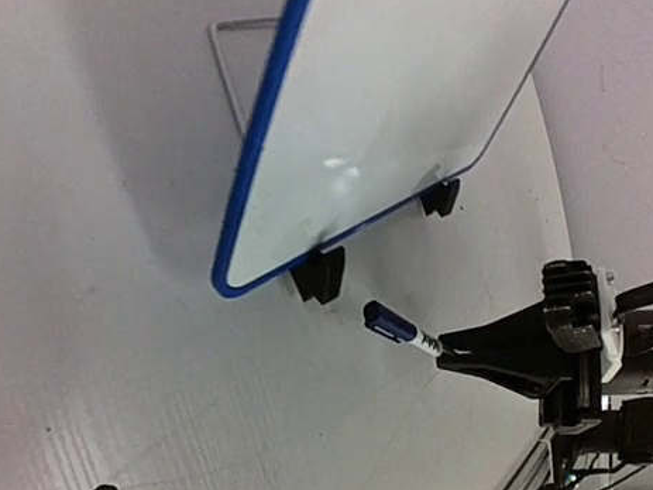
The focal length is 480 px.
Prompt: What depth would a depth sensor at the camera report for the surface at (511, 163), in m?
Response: 0.549 m

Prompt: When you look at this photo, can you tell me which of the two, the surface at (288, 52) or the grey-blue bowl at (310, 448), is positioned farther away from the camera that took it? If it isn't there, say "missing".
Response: missing

